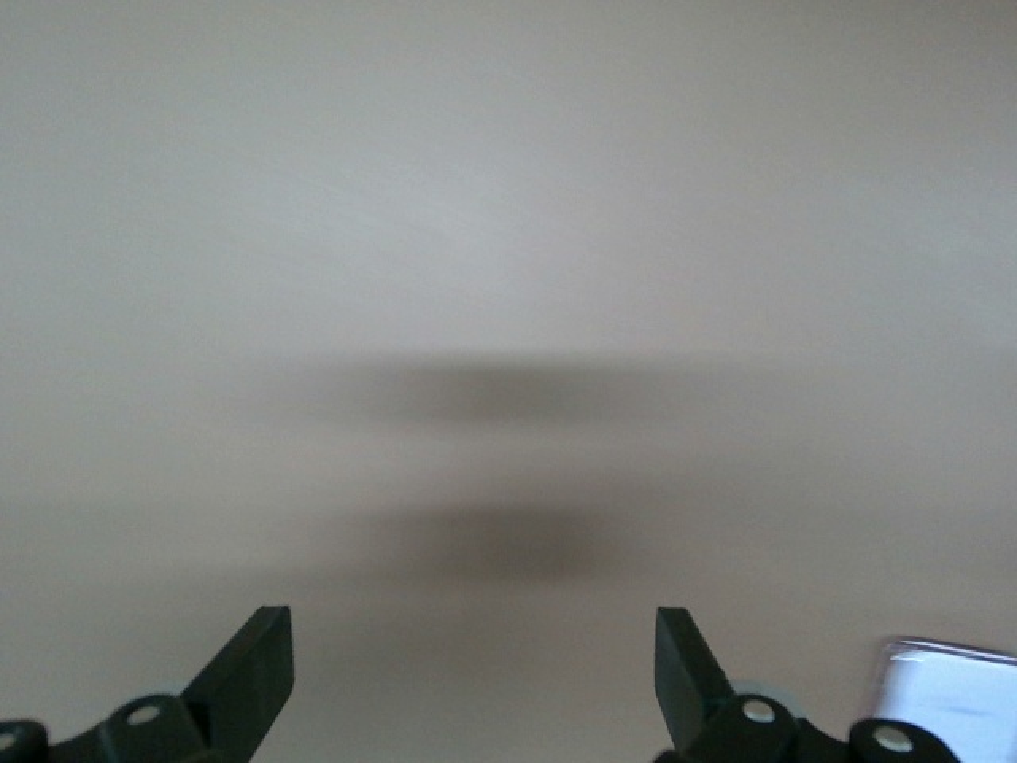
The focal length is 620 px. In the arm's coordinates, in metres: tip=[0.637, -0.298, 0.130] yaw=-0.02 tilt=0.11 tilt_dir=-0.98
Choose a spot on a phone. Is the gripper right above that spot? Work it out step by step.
Phone: pixel (955, 690)
Where the gripper would land: (474, 462)
Offset right in the picture ≈ 0.268 m
Offset up in the picture ≈ -0.146 m
Picture right, in the arm's axes = (cos(yaw), sin(yaw)) = (cos(-0.02), sin(-0.02)) = (1.000, -0.020)
Picture up, in the arm's axes = (-sin(yaw), cos(yaw)) = (0.020, 1.000)
Move = offset right × picture right + offset up × picture up = 0.268 × (1.000, -0.020) + (-0.146) × (0.020, 1.000) = (0.265, -0.151) m
Goal = tip + move = (0.637, -0.298) + (0.265, -0.151) = (0.902, -0.449) m
Distance to move = √(0.265² + (-0.151)²) = 0.305 m
Lined up (within 0.02 m)? 0.305 ≥ 0.02, so no
